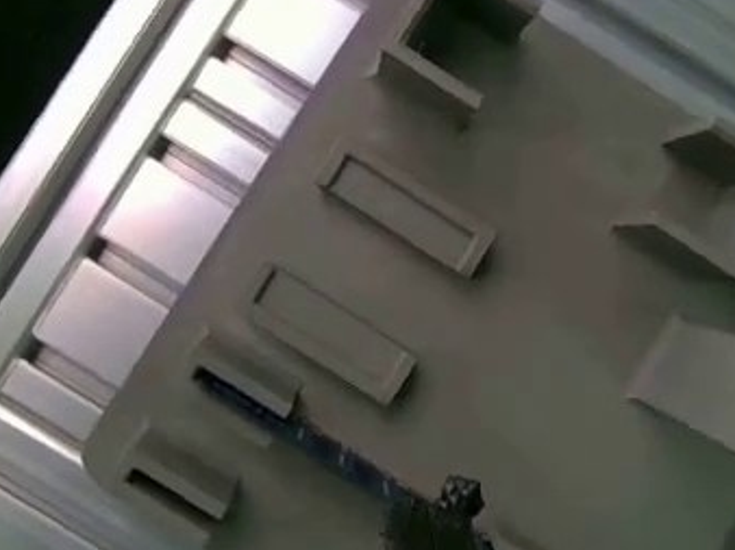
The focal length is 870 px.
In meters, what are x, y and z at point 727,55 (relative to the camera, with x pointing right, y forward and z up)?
(0.125, 0.291, 0.076)

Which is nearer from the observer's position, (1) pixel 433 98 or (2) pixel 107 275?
(1) pixel 433 98

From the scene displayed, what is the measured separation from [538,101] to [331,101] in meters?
0.07

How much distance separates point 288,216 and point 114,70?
0.252ft

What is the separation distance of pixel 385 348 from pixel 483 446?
0.05 metres

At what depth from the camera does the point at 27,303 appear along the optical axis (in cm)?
28.8

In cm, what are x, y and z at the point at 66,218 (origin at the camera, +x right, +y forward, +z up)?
(-10.0, 28.7, 1.9)

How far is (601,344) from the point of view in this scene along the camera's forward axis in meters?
0.29

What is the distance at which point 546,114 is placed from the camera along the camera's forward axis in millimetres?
282

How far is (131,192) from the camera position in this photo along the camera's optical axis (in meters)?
0.29

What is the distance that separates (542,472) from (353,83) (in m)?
0.14

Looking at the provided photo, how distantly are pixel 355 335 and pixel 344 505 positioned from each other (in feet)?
0.19

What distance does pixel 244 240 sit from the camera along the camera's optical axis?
0.923ft

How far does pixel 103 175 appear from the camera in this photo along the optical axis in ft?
0.94

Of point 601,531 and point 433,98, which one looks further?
point 601,531

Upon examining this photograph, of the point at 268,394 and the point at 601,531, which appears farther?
the point at 601,531

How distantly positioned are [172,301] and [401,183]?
0.09 metres

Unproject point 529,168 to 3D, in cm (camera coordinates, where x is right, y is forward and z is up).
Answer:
(5.4, 28.3, 3.5)

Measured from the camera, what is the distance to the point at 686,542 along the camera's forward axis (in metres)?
0.29

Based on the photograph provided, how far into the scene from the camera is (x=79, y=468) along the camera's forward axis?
29.1cm

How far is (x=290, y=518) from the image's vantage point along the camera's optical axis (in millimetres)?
288
